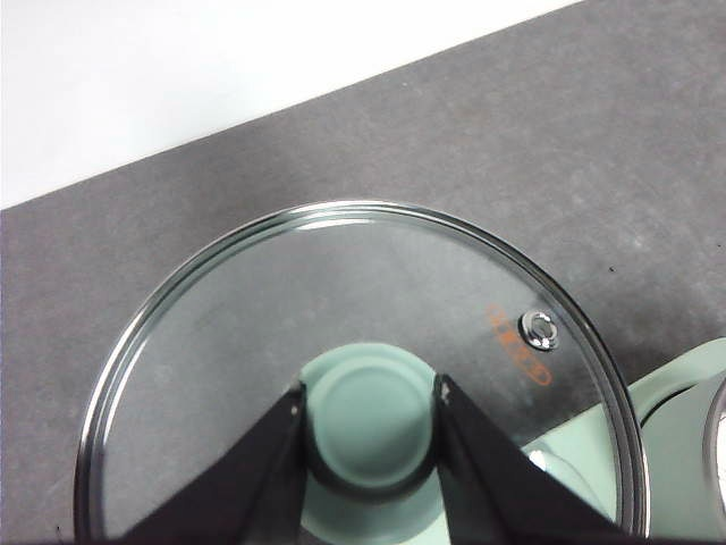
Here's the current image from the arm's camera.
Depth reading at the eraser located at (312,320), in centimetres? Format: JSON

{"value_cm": null}

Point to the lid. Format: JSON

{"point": [228, 329]}

